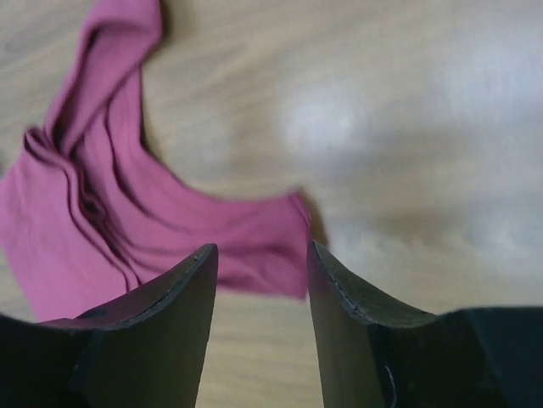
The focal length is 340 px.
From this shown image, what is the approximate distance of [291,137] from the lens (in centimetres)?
21.2

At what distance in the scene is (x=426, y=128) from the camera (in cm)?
17.8

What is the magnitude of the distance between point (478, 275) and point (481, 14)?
0.432 feet

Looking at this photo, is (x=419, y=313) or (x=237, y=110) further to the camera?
(x=237, y=110)

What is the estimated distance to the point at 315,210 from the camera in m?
0.21

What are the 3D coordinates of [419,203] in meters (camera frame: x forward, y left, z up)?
(0.187, -0.082, 0.002)

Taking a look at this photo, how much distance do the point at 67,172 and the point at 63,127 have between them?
0.04 m

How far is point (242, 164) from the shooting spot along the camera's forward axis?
0.23m

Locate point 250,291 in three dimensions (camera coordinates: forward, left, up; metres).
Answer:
(0.249, 0.017, -0.063)

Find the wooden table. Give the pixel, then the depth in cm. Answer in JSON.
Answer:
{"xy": [407, 127], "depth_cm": 18.2}

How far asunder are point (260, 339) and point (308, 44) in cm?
20.7

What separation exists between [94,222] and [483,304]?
30.4 cm

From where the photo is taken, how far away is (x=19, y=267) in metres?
0.38

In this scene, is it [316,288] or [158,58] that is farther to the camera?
[158,58]

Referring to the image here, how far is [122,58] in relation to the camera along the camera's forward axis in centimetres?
25.7

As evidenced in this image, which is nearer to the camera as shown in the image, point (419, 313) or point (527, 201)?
point (419, 313)

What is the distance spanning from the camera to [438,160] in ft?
0.59

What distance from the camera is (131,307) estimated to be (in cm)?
7.8
